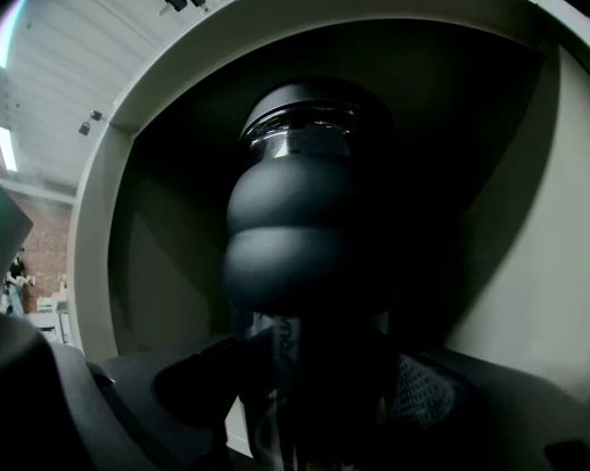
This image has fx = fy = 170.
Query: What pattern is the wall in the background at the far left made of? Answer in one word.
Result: Brick
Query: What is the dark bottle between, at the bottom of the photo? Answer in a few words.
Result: The gripper's two fingers
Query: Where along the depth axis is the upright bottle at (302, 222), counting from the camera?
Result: Around 72 mm
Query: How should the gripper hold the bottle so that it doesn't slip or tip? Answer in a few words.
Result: Firmly around its sides, kept upright
